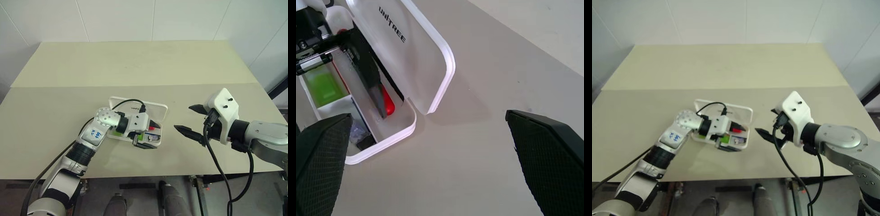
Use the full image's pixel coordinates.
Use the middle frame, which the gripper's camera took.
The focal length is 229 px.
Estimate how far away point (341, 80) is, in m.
0.251
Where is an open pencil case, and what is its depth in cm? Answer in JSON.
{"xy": [404, 36], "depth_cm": 20.5}
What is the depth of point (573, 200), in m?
0.062
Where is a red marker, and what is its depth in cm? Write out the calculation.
Pixel: (387, 101)
Endpoints: (382, 84), (391, 113)
Apparent span = sqrt((391 - 382)**2 + (113 - 84)**2) = 30 px
Actual span ~ 3.3 cm
Depth = focal length * actual span / apparent span = 229 * 3.3 / 30 = 25.2 cm
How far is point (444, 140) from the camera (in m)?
0.241
